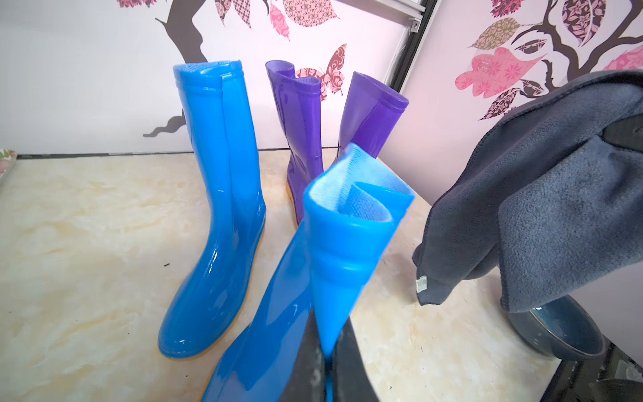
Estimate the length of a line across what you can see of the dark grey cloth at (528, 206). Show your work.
Physical span ≈ 17.5 cm
Edge pixels: (528, 103), (528, 309)
Span in the image = 309 - 103 = 206 px
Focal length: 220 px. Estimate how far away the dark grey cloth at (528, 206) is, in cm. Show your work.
Depth = focal length · physical span / span in the image = 220 · 17.5 / 206 = 18.7 cm
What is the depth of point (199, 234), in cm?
40.1
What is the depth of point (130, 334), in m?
0.272
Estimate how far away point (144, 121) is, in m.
0.529
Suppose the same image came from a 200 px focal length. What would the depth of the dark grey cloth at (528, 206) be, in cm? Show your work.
Depth = focal length · physical span / span in the image = 200 · 17.5 / 206 = 17.0 cm
